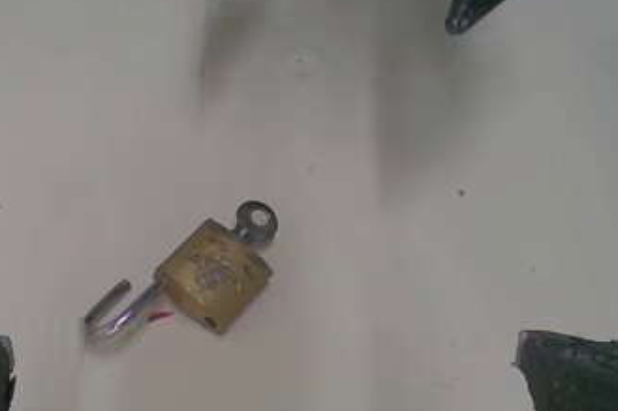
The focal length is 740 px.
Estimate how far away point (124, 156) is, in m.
0.231
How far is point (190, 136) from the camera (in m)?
0.234
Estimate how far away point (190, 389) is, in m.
0.182
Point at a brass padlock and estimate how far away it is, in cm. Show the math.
Location: (215, 273)
Opposite edges: (167, 257), (221, 332)
Size in the image = sqrt((221 - 167)^2 + (332 - 257)^2) = 92 px
Physical size ≈ 2.4 cm
Distance from the camera = focal length * physical size / size in the image = 740 * 2.4 / 92 = 19.3 cm
